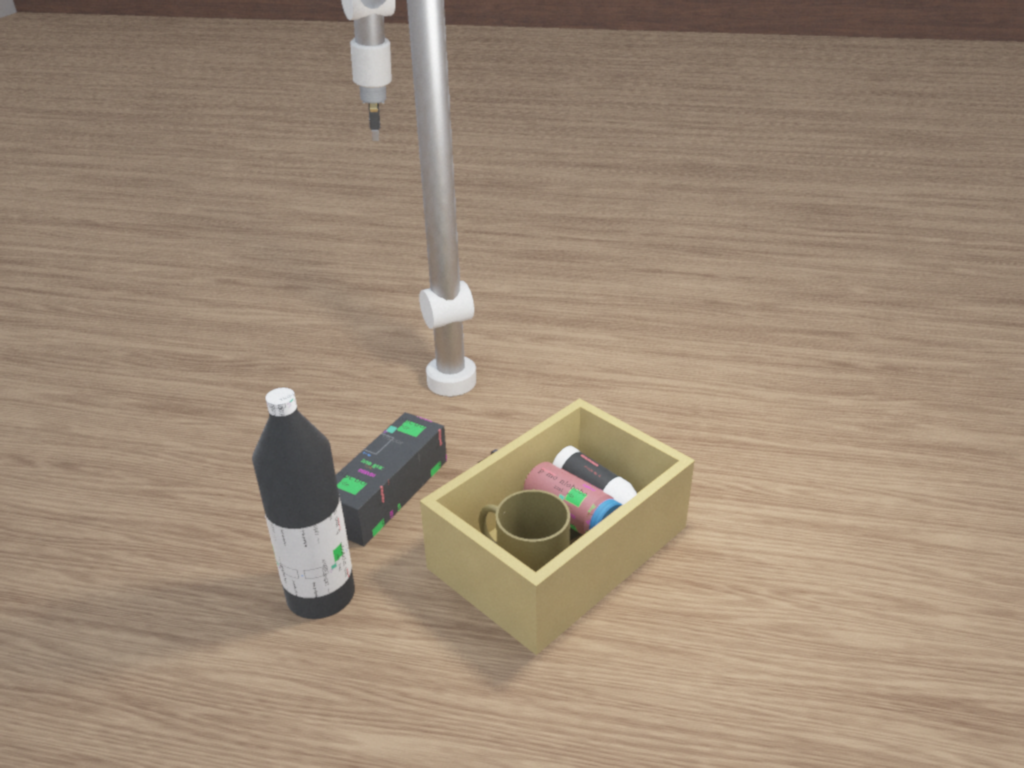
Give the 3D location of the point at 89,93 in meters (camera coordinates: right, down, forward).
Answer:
(-1.420, -0.977, 2.949)

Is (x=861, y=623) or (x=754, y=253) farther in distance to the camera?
(x=754, y=253)

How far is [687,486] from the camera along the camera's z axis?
116.4 centimetres

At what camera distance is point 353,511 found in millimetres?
1162

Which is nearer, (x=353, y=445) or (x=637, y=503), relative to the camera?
(x=637, y=503)

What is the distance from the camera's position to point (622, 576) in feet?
3.71

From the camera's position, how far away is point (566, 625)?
42.10 inches

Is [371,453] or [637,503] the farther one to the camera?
[371,453]

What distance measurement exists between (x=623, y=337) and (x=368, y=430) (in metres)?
0.51

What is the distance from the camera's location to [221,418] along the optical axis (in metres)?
1.44

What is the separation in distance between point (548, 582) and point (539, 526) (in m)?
0.16

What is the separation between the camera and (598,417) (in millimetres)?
1229

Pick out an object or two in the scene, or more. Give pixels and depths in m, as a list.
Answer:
- jar [574, 494]: 1.137 m
- box [389, 474]: 1.210 m

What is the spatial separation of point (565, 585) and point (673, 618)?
15.9 cm

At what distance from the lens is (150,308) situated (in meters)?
1.74

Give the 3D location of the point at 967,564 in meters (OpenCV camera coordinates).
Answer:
(0.597, 0.237, 1.150)

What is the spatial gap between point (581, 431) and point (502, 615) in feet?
1.04

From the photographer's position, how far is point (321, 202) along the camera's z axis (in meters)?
2.16
